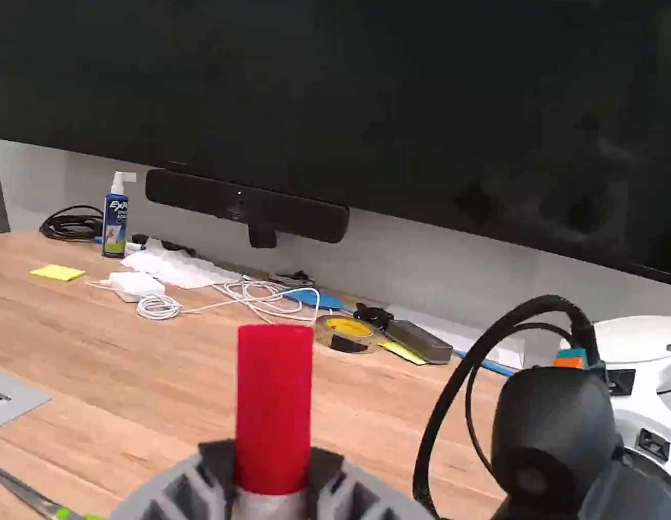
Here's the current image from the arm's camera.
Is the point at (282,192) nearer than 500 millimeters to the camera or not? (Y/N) N
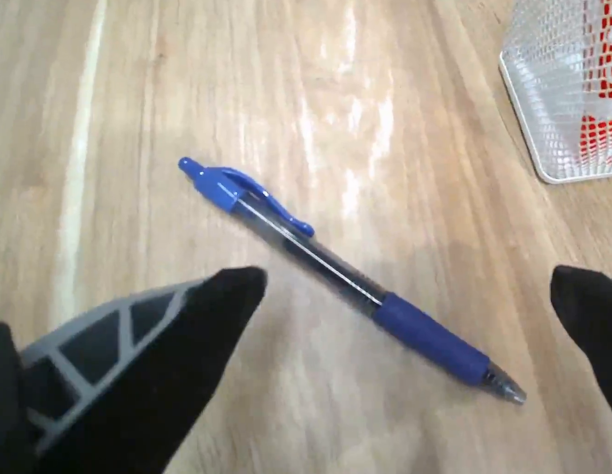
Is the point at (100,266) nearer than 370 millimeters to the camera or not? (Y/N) Y
